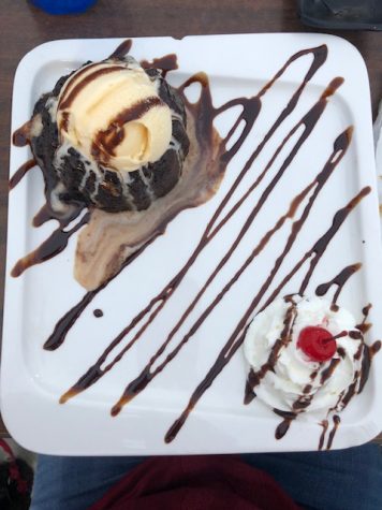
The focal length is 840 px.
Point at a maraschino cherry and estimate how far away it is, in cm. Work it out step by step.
Location: (317, 344)
Opposite edges: (299, 333), (334, 353)
Apparent span = √((334 − 299)² + (353 − 333)²) = 40 px
Actual span ≈ 2.3 cm
Depth = focal length × actual span ÷ apparent span = 840 × 2.3 ÷ 40 = 48.3 cm
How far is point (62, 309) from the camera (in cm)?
53.0
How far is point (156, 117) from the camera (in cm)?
48.7
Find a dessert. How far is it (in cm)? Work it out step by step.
Location: (109, 136)
Opposite edges: (44, 175), (179, 96)
Apparent span = √((179 − 44)² + (175 − 96)²) = 156 px
Actual span ≈ 9.2 cm
Depth = focal length × actual span ÷ apparent span = 840 × 9.2 ÷ 156 = 49.5 cm
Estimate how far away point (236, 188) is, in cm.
54.9
